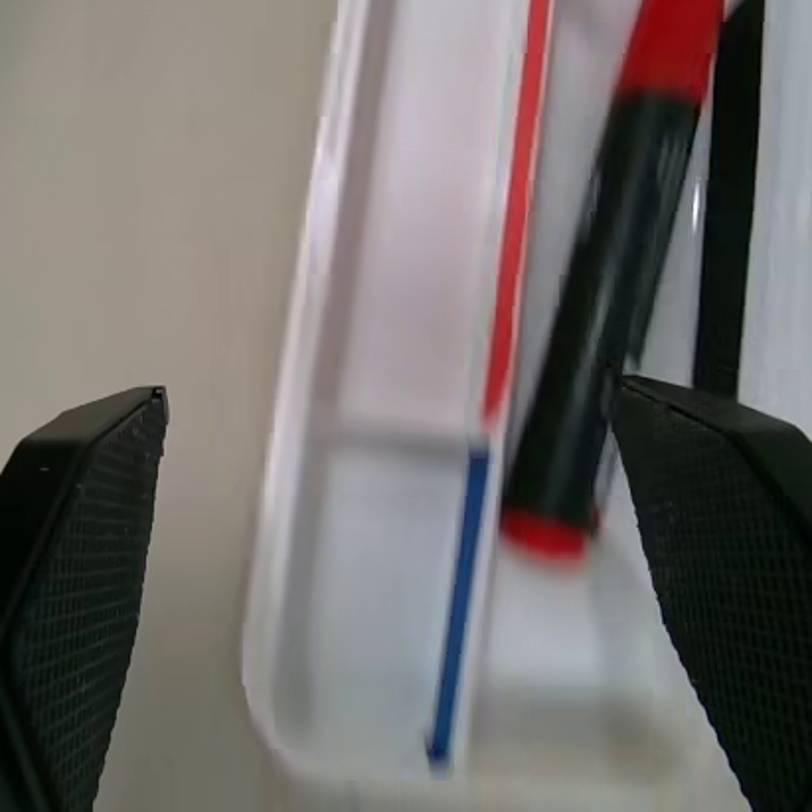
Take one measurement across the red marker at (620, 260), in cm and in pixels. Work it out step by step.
Physical span ≈ 1.7 cm
Edge pixels: (575, 248), (660, 271)
Apparent span = √((660 - 575)² + (271 - 248)²) = 88 px
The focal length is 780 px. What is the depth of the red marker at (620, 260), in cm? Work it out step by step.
Depth = focal length · physical span / apparent span = 780 · 1.7 / 88 = 15.1 cm
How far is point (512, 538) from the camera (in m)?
0.146
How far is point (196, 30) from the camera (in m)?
0.152
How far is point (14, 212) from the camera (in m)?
0.143
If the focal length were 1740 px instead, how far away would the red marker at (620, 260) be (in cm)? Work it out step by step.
Depth = focal length · physical span / apparent span = 1740 · 1.7 / 88 = 33.6 cm
